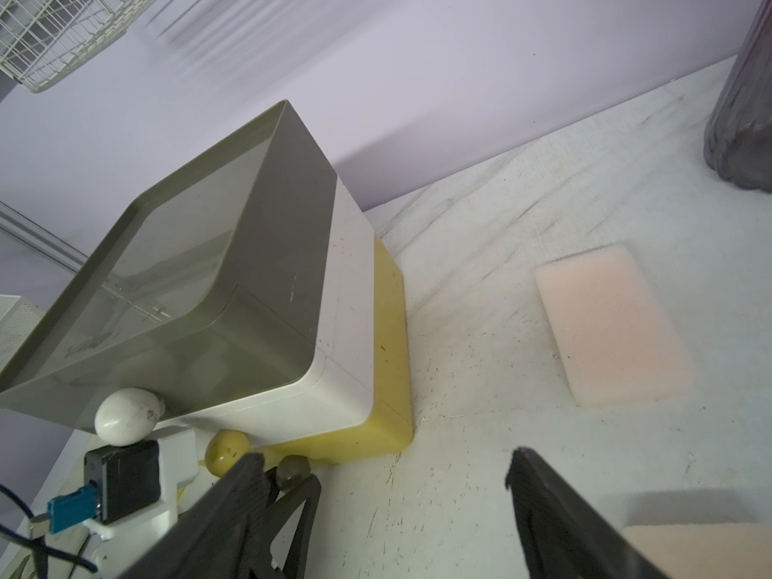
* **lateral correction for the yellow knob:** left
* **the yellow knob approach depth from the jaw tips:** 8.6 centimetres
